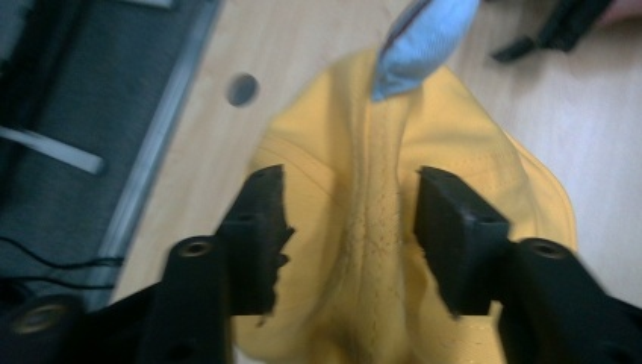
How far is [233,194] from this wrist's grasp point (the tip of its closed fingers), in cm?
33.8

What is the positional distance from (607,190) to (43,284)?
1680 mm

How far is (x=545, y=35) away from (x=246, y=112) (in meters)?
0.35

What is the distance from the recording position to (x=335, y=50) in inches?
17.10

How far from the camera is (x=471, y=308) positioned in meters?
0.08

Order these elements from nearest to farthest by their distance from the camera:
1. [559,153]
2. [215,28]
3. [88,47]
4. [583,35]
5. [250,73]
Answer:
[583,35] → [559,153] → [250,73] → [215,28] → [88,47]

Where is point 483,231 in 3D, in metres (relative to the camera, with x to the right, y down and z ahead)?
(0.036, 0.011, 0.073)

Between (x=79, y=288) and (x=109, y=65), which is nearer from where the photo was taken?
(x=79, y=288)

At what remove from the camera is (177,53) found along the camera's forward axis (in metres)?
1.30

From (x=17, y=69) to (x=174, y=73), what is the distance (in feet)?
2.42

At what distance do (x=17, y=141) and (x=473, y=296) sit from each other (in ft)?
6.08

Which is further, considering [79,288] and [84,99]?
[84,99]

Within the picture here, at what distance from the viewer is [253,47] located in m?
0.47

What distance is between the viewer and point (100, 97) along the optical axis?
1.36m

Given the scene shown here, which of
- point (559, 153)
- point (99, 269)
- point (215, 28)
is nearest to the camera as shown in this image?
point (559, 153)

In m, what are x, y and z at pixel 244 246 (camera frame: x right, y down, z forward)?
(-0.018, 0.015, 0.076)

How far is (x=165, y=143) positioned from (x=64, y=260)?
597 mm

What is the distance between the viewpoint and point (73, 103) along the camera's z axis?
139.7cm

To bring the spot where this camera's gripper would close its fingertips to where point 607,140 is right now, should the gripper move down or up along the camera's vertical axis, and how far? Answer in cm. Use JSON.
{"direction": "up", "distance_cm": 5.0}

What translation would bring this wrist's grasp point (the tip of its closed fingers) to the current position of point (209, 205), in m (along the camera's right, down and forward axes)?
(-0.157, 0.023, 0.321)

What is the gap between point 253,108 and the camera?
448mm

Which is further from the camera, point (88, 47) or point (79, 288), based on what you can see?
point (88, 47)

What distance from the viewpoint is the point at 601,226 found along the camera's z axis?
1.034 ft

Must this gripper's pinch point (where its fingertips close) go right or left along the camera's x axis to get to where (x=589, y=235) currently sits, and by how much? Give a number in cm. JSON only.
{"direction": "right", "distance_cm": 25.1}

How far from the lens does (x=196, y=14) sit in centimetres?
131.5

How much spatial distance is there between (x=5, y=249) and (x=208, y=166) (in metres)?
1.48

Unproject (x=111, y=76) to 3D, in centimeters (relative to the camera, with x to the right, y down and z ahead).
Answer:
(-88.0, -44.3, 136.8)
